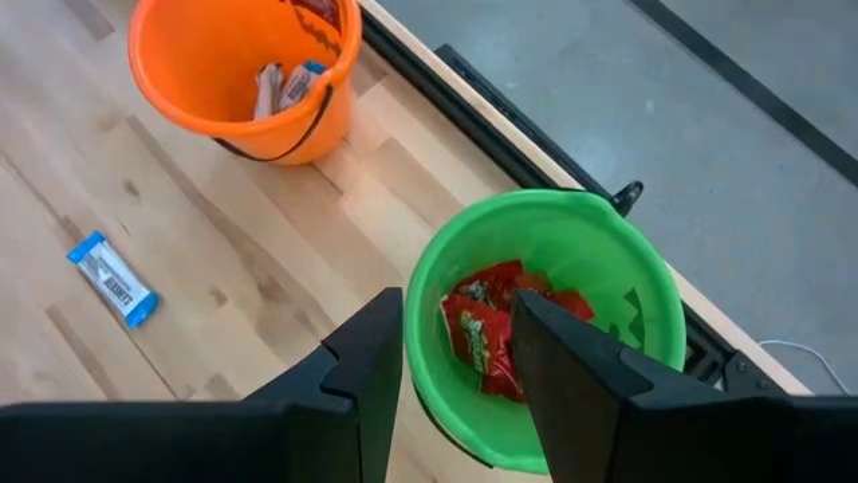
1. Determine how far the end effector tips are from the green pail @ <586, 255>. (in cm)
approximately 23.0 centimetres
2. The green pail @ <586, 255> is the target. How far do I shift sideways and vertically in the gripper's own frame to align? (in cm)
10.4 centimetres right, then 6.7 centimetres down
